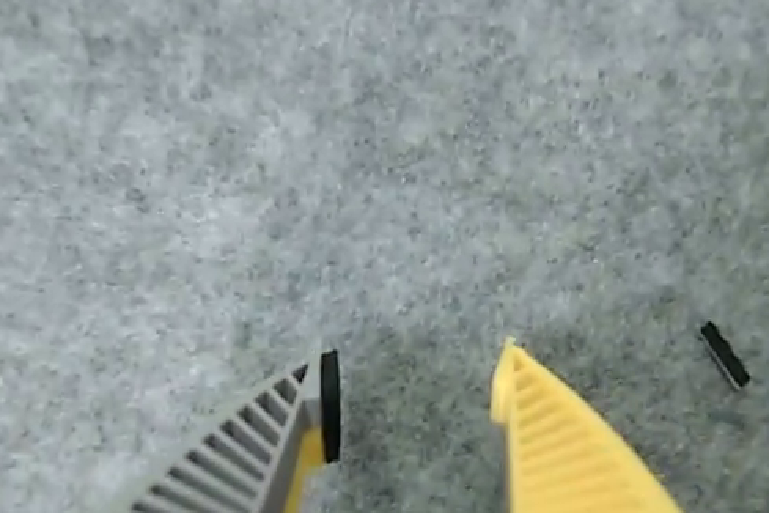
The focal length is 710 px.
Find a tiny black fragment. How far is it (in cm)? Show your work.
Pixel: (725, 356)
Opposite edges: (702, 324), (745, 386)
Apparent size = √((745 - 702)² + (386 - 324)²) = 75 px
Actual size ≈ 1.4 cm
Distance = focal length × actual size / apparent size = 710 × 1.4 / 75 = 13.3 cm
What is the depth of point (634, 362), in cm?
13.5
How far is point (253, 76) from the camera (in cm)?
13.6
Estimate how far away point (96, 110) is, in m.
0.14
